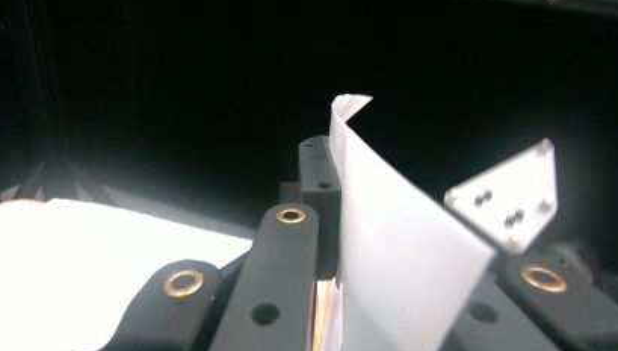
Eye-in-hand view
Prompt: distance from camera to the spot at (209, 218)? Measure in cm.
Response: 126.0 cm

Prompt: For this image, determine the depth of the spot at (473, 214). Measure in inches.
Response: 7.8 in

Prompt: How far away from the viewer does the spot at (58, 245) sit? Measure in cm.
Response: 32.1 cm

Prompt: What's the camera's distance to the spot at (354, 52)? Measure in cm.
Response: 94.9 cm

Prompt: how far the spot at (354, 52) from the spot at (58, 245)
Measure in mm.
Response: 851 mm

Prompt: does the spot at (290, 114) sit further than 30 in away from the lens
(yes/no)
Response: yes

